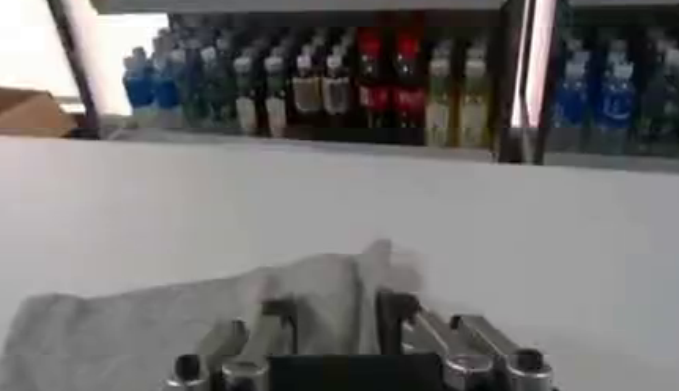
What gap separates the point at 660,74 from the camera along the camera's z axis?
843mm

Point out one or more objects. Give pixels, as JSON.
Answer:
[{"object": "shirt", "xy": [120, 350]}]

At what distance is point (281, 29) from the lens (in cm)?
109.9

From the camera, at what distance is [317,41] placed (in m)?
1.03

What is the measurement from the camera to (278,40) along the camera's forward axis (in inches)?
42.83

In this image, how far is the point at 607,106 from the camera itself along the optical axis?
86.5 cm

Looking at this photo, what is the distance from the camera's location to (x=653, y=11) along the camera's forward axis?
923 millimetres

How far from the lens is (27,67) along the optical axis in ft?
6.63

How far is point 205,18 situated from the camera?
1.11 m
